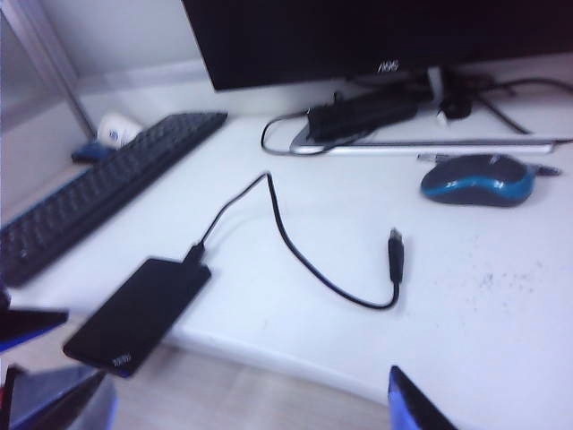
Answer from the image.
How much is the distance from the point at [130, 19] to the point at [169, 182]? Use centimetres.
37.0 cm

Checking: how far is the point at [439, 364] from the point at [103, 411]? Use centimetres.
22.9 cm

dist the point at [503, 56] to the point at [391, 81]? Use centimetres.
17.9 cm

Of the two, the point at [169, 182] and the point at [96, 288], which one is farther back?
the point at [169, 182]

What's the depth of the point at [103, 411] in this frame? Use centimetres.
8.9 cm

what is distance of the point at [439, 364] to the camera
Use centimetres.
26.5 cm

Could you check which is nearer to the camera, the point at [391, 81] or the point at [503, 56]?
the point at [503, 56]

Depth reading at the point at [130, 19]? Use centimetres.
75.2 cm

